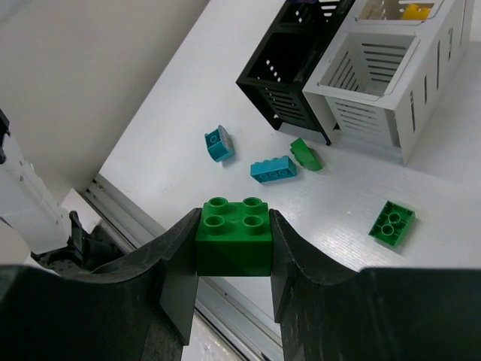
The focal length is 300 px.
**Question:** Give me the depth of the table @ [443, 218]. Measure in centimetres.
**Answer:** I'd estimate 33.0 centimetres.

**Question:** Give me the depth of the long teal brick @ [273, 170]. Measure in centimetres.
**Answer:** I'd estimate 43.8 centimetres.

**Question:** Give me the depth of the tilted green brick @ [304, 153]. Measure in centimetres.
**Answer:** I'd estimate 42.2 centimetres.

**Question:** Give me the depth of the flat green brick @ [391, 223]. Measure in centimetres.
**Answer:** I'd estimate 33.7 centimetres.

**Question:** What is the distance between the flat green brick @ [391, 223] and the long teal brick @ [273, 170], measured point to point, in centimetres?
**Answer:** The distance is about 17.4 centimetres.

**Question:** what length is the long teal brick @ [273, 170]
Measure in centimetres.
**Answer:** Around 6.9 centimetres, longest side.

